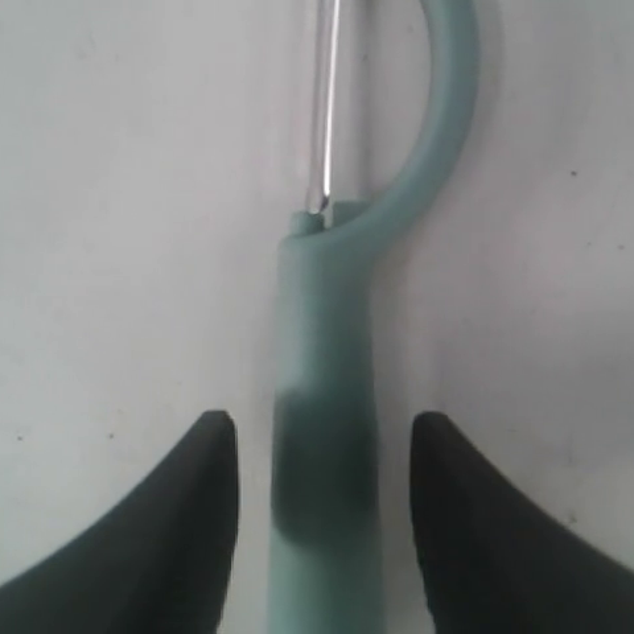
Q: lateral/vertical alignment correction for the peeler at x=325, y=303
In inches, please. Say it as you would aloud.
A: Right zero inches and up one inch.
